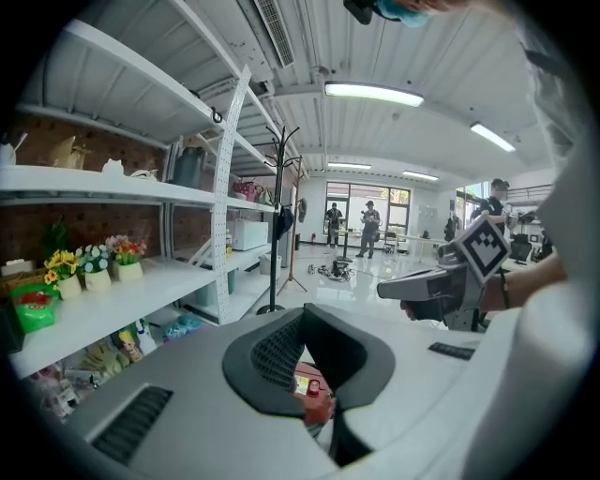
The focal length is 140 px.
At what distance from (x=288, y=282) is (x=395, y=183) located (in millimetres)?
5532

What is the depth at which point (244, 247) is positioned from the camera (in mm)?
1142

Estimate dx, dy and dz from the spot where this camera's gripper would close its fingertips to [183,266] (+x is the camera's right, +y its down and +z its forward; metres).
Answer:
(-0.730, 0.113, 0.592)

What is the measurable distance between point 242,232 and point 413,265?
13.660 ft

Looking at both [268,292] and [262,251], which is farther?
[268,292]

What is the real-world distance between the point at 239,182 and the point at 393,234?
4.288 meters

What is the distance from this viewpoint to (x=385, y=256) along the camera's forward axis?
418.1 centimetres

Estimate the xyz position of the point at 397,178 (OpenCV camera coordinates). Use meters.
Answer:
(3.785, -2.413, 4.729)

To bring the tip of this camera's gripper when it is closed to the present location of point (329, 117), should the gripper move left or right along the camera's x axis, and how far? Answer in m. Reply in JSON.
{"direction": "right", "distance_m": 0.495}

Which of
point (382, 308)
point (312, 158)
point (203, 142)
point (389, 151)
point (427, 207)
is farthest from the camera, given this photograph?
point (427, 207)

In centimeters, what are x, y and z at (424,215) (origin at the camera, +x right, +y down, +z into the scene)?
(478.3, -95.2, 450.7)

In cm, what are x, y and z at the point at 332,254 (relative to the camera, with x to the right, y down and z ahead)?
(86.4, 44.0, 400.5)

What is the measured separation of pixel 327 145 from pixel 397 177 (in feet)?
11.427

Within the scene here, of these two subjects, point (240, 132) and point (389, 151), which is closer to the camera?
point (240, 132)

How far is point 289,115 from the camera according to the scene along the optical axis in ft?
6.997

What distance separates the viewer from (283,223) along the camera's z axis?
3.809ft

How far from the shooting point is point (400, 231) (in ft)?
16.543

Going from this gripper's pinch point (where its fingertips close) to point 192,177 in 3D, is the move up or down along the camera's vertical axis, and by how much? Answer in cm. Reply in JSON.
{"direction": "up", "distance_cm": 34.1}

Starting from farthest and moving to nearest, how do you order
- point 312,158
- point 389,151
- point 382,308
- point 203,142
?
point 312,158 → point 389,151 → point 382,308 → point 203,142

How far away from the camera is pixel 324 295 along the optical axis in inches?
67.78

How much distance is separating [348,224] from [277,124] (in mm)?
4182

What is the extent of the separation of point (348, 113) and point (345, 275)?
2.820 m

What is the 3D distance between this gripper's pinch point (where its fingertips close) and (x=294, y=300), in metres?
1.599

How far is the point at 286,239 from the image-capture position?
2543mm

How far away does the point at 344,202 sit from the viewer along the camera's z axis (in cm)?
512.1

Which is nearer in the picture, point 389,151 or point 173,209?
point 173,209

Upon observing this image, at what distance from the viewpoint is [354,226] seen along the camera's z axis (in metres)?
5.240
